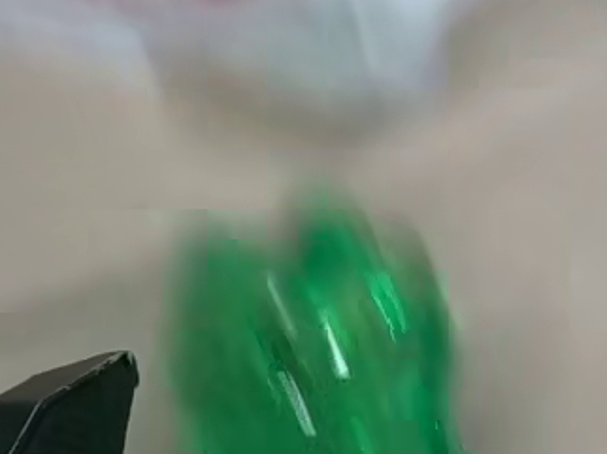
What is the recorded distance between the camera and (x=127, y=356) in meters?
0.10

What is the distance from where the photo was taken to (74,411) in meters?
0.08

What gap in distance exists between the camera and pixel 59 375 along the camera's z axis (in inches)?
3.32

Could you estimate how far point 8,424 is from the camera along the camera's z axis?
7.1 cm
